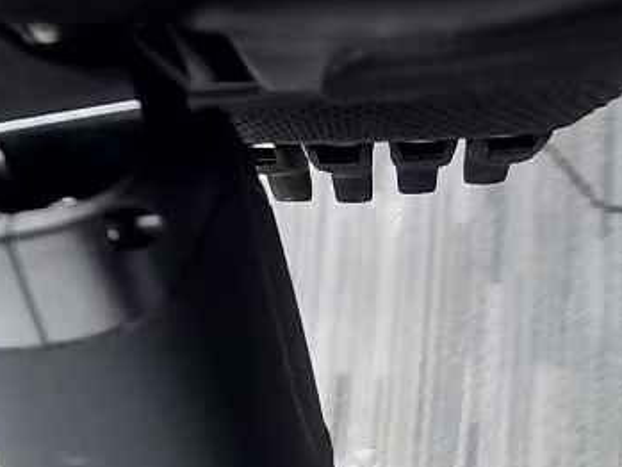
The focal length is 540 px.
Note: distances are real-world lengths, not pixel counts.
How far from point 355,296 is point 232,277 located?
71.5 cm

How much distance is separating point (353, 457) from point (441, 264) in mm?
288

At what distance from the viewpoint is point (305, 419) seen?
72mm

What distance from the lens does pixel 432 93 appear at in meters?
0.062

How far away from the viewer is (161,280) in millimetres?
53

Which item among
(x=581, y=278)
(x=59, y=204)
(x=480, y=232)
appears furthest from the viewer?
(x=480, y=232)

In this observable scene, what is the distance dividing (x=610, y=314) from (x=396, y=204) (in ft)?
1.033

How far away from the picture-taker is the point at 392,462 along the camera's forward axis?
67.0 cm

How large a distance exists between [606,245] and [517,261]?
9.8cm

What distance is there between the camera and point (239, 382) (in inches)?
2.36

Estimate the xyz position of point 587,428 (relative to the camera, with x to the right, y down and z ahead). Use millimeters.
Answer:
(292, 206, 532)

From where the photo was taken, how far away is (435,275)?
691 millimetres

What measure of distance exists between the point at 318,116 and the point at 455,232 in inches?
25.31

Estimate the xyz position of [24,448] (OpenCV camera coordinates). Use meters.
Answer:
(-0.029, 0.022, 0.056)

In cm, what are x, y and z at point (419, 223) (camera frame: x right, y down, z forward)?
(14.8, -1.3, 72.3)

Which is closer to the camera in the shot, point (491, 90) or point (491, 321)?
point (491, 90)

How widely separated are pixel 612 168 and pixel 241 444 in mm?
626

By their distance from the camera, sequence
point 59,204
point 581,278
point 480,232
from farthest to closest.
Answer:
point 480,232, point 581,278, point 59,204

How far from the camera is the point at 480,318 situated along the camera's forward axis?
2.093 feet

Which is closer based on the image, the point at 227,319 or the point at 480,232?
the point at 227,319

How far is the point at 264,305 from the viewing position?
0.209 ft

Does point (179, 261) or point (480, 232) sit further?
point (480, 232)

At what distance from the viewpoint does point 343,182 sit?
4.88 inches
